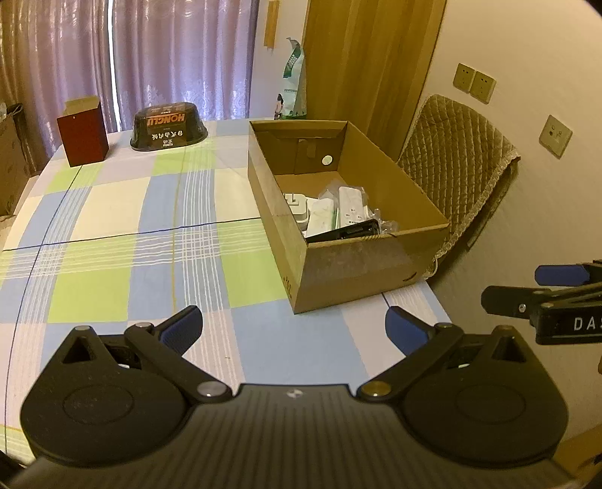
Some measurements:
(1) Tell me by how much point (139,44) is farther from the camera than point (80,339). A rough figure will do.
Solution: 1003 millimeters
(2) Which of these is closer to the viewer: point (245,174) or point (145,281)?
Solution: point (145,281)
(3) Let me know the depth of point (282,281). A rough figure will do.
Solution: 398 millimeters
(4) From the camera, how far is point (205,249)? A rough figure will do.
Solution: 424 millimeters
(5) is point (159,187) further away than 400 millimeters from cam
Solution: yes
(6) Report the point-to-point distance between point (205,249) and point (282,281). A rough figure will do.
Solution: 132 millimeters
